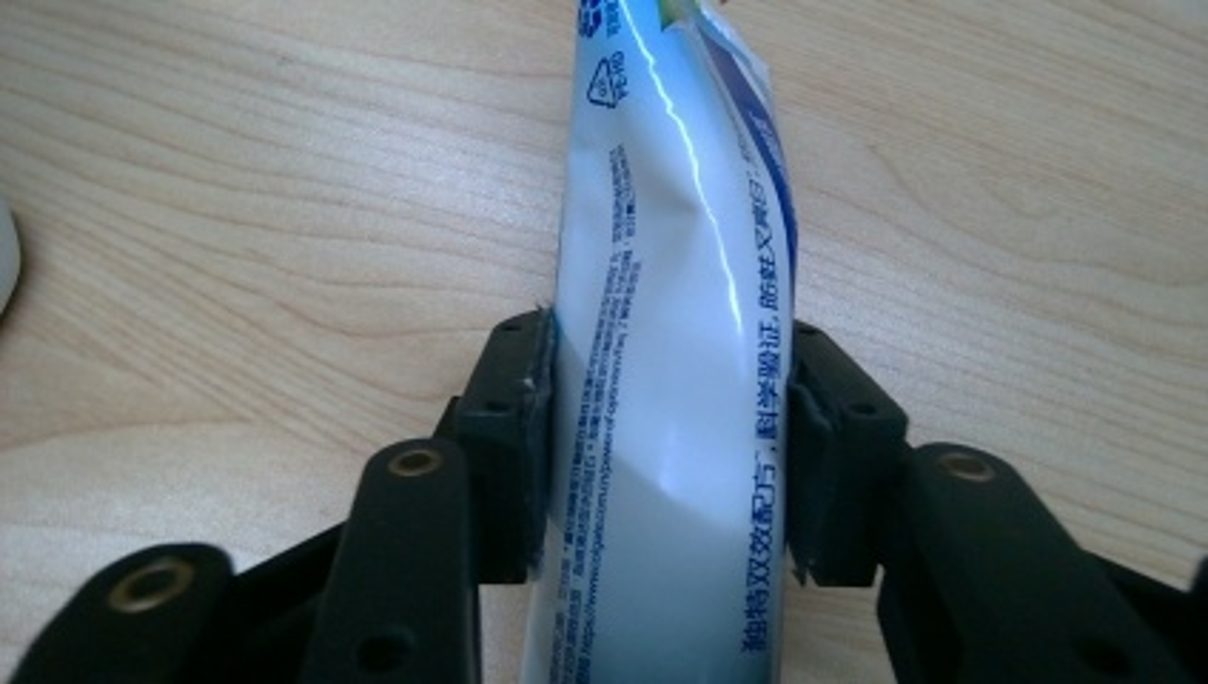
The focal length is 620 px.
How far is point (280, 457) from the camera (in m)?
0.12
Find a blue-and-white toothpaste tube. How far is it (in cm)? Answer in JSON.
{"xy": [656, 597], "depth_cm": 7.0}
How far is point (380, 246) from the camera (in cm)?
12.3
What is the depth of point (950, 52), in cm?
13.5
